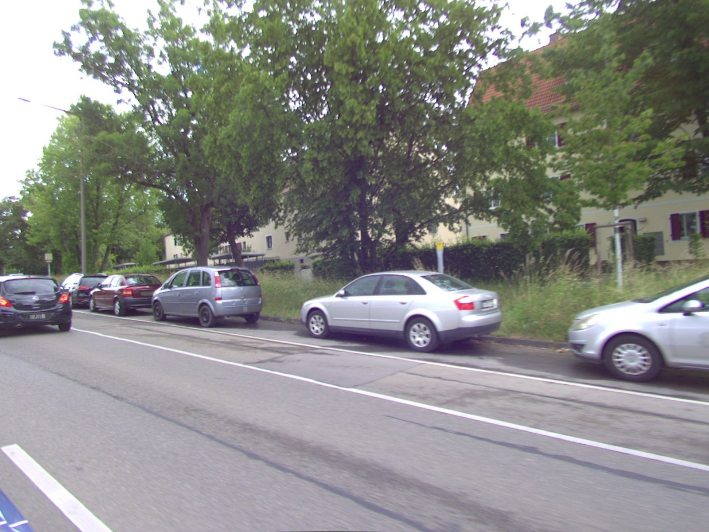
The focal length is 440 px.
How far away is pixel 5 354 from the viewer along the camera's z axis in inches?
305

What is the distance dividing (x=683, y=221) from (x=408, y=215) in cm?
1601

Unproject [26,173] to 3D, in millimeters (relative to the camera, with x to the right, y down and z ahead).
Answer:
(-29440, -8071, 38344)

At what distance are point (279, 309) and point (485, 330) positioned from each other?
25.2 ft

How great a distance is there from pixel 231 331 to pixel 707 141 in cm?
1510

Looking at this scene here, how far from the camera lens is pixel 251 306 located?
39.2ft

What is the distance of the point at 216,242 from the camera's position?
127 ft

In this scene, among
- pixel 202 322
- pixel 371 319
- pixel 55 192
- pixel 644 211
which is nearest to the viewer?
pixel 371 319

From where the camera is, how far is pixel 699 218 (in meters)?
21.7

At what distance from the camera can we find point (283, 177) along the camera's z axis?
19530 mm

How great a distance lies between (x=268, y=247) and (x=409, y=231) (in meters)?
32.4

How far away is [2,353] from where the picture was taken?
316 inches

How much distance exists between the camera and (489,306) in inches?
309

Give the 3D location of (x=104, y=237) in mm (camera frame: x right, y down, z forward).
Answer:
(-23133, -2525, 39785)

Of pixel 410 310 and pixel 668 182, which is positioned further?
pixel 668 182

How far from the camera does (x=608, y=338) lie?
239 inches

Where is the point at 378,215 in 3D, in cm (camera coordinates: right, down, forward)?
(75, -157, 1428)

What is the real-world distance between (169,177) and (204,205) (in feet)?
8.31

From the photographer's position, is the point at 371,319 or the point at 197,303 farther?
the point at 197,303

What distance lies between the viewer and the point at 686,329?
18.1 ft

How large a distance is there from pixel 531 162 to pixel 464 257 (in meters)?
6.16

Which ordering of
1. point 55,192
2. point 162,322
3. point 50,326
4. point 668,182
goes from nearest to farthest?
point 50,326 → point 162,322 → point 668,182 → point 55,192
